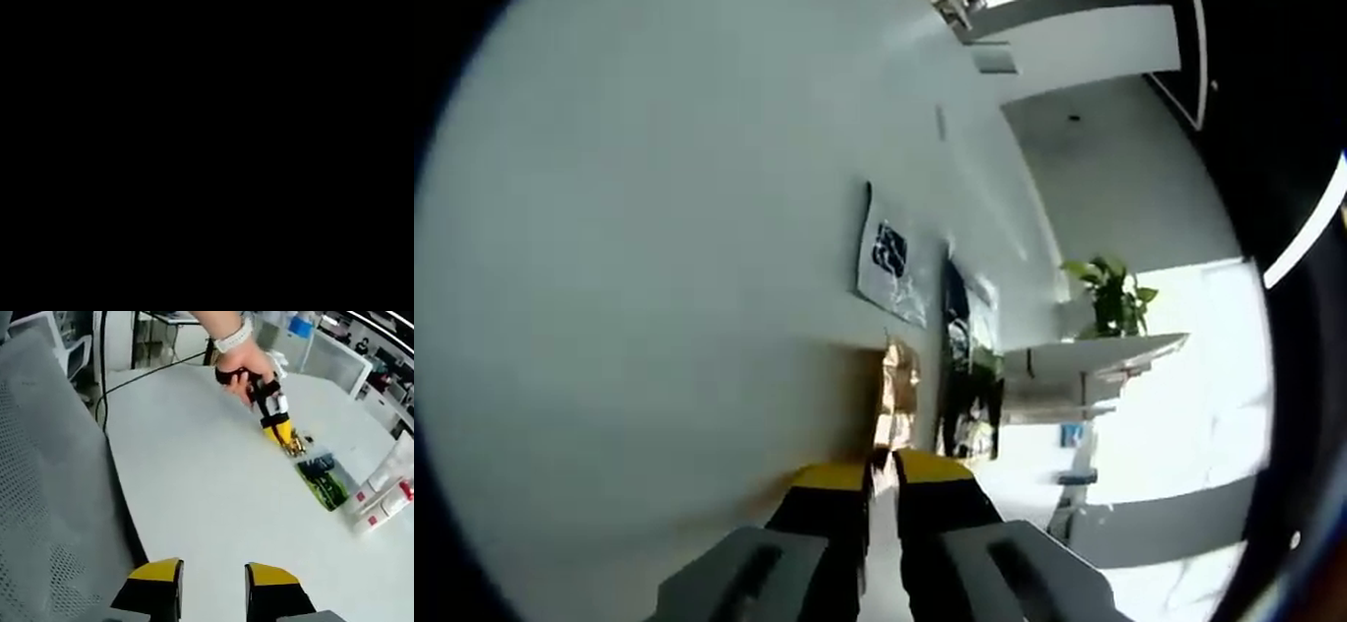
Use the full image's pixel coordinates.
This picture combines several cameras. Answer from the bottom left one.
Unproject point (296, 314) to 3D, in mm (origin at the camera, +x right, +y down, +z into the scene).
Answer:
(1323, -2277, 2283)

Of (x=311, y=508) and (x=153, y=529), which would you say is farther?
(x=311, y=508)

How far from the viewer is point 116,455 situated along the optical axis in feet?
0.976

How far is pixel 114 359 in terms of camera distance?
152.0 cm

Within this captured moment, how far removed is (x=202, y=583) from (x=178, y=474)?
0.509 ft

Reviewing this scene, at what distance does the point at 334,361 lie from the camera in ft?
3.144

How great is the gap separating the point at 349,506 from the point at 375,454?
400 millimetres

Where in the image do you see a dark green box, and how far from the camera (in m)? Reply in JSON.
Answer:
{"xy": [323, 480], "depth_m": 0.355}

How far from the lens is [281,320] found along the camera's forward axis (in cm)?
244.8

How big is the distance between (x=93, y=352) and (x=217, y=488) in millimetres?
1769

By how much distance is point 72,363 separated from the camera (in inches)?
45.66

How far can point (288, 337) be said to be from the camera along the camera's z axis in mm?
2344

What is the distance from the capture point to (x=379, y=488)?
0.253m

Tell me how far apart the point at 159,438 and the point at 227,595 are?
258 millimetres

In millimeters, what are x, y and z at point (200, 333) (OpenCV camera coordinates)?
(-65, -1339, 1784)

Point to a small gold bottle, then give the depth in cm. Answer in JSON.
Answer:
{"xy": [295, 448], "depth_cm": 38.9}

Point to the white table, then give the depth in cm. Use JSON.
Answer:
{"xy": [207, 506], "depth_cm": 27.5}

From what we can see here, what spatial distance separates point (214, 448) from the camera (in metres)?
0.351

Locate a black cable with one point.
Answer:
[141, 376]

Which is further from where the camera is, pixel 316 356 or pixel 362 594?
pixel 316 356

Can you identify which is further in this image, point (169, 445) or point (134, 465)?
point (169, 445)
